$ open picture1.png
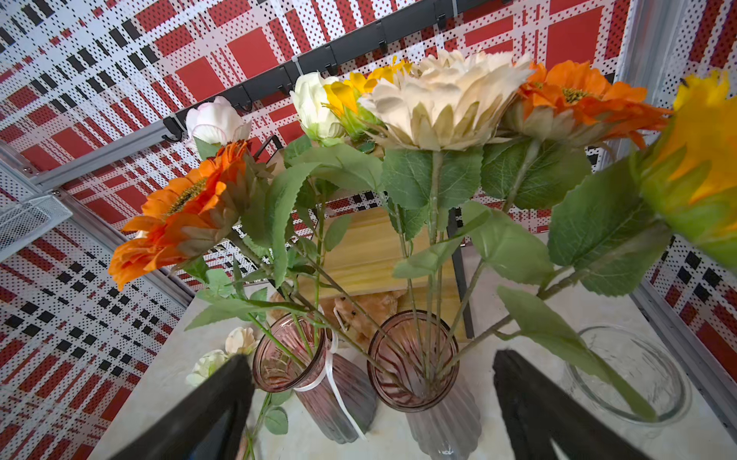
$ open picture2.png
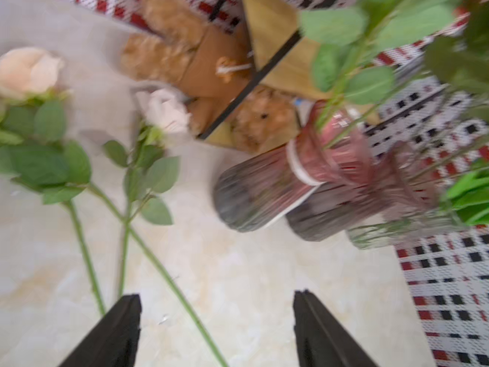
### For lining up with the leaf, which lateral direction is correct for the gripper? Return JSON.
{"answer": "left"}

